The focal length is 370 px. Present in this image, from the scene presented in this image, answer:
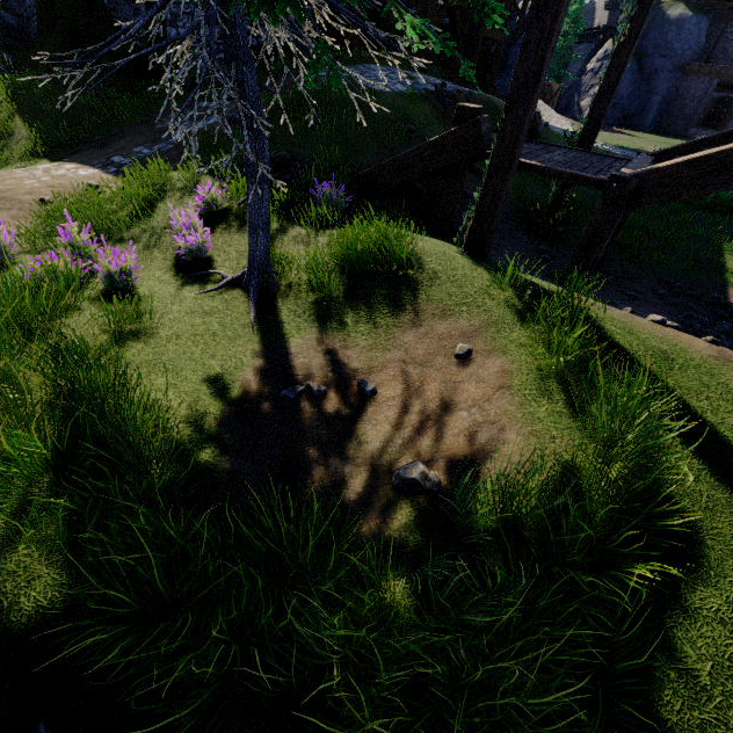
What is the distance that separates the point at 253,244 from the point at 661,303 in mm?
8284

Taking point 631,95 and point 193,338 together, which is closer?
point 193,338

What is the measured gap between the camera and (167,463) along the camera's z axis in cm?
279

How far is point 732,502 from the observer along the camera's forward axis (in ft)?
9.23

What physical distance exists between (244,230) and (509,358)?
17.1ft

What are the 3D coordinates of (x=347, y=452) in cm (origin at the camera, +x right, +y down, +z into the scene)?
(-18, 80, 342)

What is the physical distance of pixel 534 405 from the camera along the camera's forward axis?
3.62 meters

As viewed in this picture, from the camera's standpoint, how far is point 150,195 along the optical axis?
7.38 metres

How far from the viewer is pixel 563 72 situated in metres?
40.6

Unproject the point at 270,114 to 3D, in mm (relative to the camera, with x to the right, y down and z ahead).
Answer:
(-2577, -6794, 9994)

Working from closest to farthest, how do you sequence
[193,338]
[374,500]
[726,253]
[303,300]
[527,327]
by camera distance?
1. [374,500]
2. [527,327]
3. [193,338]
4. [303,300]
5. [726,253]

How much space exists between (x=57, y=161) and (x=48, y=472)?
12208mm

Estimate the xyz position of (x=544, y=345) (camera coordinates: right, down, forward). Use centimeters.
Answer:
(198, -24, 414)

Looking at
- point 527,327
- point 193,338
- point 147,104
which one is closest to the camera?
point 527,327

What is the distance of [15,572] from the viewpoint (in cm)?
228

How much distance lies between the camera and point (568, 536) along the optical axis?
2455 millimetres

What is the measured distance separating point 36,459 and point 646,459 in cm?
483

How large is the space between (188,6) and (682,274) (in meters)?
17.7

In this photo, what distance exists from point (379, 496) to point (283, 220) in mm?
5717

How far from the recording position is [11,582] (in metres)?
2.25

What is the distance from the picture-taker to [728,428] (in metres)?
3.28

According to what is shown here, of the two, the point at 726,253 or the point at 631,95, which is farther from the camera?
the point at 631,95

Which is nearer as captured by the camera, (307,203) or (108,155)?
(307,203)
